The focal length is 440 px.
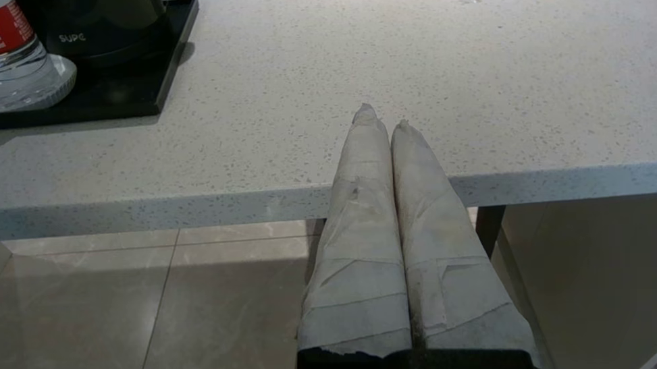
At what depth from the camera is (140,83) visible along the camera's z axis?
0.432m

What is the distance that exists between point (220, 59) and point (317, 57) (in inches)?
4.04

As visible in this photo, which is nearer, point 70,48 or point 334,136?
point 334,136

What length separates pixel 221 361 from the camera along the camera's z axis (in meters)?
1.146

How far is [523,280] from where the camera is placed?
1.160 m

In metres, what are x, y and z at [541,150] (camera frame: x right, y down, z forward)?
(0.164, -0.026, 0.324)

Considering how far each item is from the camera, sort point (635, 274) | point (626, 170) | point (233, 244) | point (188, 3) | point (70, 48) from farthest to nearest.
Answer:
point (233, 244) > point (635, 274) > point (188, 3) > point (70, 48) > point (626, 170)

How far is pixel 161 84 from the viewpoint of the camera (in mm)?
404

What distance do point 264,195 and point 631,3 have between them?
481mm

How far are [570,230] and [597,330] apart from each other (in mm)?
192

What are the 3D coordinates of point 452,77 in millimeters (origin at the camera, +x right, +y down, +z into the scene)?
(117, -101, 400)

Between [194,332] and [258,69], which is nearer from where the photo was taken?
[258,69]

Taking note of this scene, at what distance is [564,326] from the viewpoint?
0.923 meters

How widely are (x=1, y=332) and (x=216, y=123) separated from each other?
4.116 ft

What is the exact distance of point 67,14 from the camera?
1.363ft

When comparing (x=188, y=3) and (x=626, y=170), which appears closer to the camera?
(x=626, y=170)

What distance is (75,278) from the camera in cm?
134.3

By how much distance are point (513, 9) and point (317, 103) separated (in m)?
0.276

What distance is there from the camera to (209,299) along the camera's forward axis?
1270 millimetres

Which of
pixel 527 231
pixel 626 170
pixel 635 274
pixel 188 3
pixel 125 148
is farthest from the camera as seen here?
pixel 527 231

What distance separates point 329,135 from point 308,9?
239 mm

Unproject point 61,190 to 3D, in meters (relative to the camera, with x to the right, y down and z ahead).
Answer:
(-0.204, 0.004, 0.341)

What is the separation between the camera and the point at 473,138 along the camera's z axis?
34.0 cm
